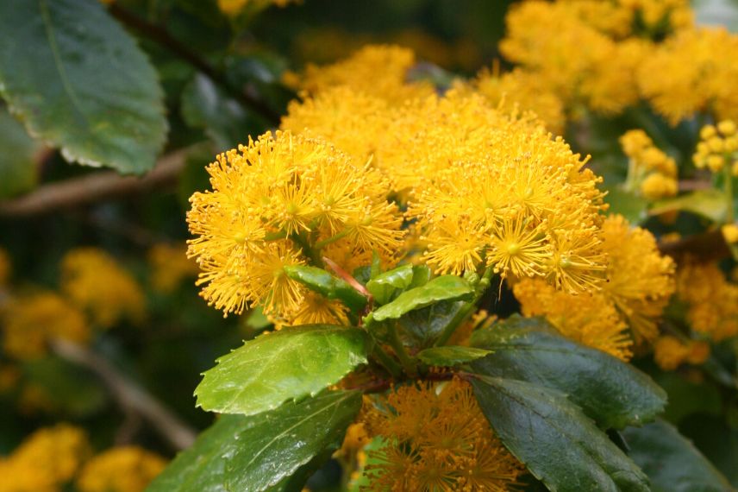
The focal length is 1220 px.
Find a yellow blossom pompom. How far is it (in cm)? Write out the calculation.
Position in the image: (284, 220)
Edge pixels: (197, 258), (380, 177)
Size in the image = sqrt((380 - 197)^2 + (258 - 177)^2) = 200 px
Real size: about 3.6 cm
Depth = focal length * real size / size in the image = 1220 * 3.6 / 200 = 22.0 cm
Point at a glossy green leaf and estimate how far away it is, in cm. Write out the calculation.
Position in the image: (569, 371)
Edge pixels: (476, 331), (662, 409)
Size in the image = sqrt((662 - 476)^2 + (409 - 331)^2) = 202 px
Real size: about 3.9 cm
Depth = focal length * real size / size in the image = 1220 * 3.9 / 202 = 23.6 cm
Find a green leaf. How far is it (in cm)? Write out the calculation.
Position in the image: (264, 445)
Edge pixels: (146, 488), (360, 404)
Size in the image = sqrt((360 - 146)^2 + (488 - 404)^2) = 230 px
Real size: about 4.3 cm
Depth = focal length * real size / size in the image = 1220 * 4.3 / 230 = 22.8 cm
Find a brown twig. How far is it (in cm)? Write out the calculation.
Position in the image: (192, 60)
Edge pixels: (109, 5), (278, 121)
Size in the image = sqrt((278 - 109)^2 + (121 - 5)^2) = 205 px
Real size: about 5.9 cm
Depth = focal length * real size / size in the image = 1220 * 5.9 / 205 = 35.1 cm
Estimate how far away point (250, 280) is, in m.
0.221
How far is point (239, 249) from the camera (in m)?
0.219
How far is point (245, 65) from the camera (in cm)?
35.5
